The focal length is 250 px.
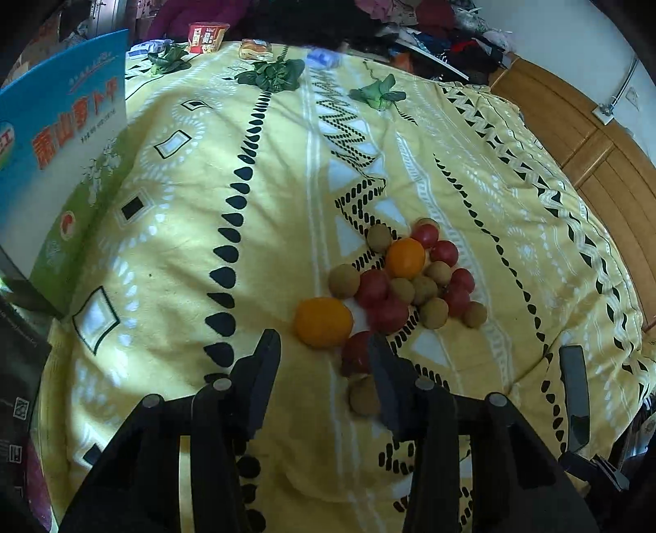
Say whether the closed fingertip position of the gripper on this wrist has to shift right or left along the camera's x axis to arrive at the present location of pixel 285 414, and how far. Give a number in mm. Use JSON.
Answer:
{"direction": "left", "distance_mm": 23}

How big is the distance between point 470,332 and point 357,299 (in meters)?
0.118

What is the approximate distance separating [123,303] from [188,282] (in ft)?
0.155

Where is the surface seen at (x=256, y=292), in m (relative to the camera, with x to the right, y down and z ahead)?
(-0.047, 0.013, 0.162)

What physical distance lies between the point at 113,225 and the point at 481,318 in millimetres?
331

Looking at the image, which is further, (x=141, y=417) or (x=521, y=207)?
(x=521, y=207)

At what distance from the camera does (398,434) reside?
61 mm

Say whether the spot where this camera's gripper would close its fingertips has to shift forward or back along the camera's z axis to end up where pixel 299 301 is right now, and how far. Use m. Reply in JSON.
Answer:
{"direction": "forward", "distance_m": 0.043}

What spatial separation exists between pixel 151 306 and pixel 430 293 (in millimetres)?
207

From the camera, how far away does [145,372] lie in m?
0.103

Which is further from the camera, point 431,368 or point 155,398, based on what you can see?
point 431,368

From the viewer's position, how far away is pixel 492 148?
53.2 centimetres

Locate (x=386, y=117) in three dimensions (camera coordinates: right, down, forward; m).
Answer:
(0.119, -0.311, 0.425)

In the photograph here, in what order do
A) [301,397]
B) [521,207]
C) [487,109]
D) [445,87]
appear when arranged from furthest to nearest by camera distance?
1. [445,87]
2. [487,109]
3. [521,207]
4. [301,397]

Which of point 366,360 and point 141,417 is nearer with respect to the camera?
point 141,417

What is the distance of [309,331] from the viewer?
0.492ft

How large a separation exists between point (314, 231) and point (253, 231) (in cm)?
5.2

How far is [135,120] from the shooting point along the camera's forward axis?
0.707 ft

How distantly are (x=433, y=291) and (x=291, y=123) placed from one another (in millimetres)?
257

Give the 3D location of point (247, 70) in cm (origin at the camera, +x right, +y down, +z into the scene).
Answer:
(-18.2, -46.1, 41.5)

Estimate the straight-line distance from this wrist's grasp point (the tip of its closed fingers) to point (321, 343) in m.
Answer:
0.022

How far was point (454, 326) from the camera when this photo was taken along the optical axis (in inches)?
8.10

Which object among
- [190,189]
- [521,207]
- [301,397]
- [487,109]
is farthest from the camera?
[487,109]

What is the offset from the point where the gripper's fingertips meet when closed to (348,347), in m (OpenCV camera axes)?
(0.014, 0.012, 0.024)

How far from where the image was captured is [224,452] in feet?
0.139

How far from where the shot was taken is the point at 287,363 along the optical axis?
0.143 meters

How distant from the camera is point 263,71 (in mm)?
341
